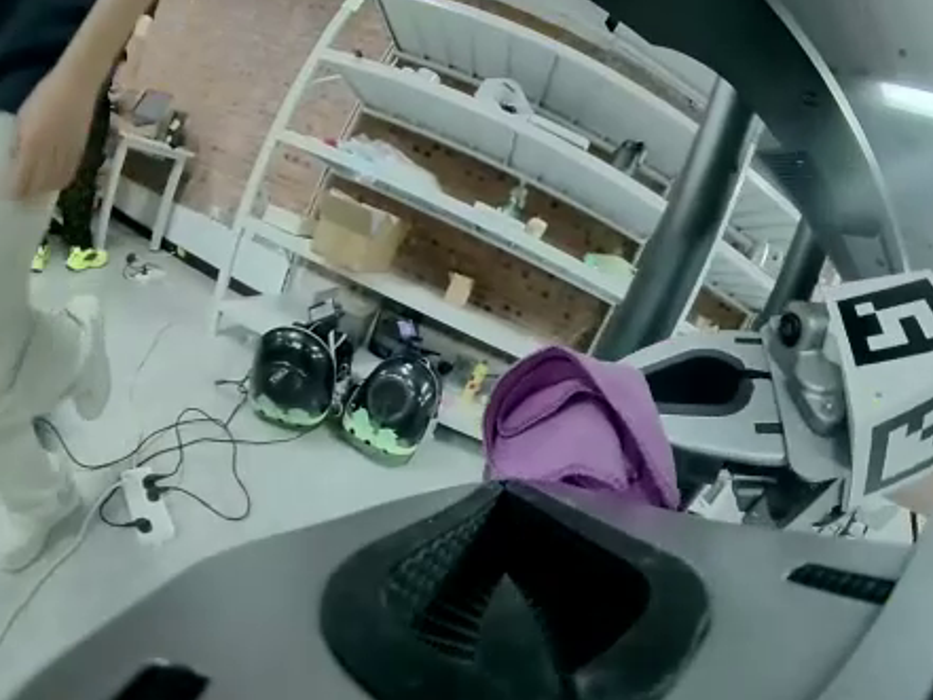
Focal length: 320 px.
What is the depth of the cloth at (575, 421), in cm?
14.9
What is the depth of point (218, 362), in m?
1.132
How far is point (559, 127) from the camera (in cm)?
114.1
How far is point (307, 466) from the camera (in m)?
0.942
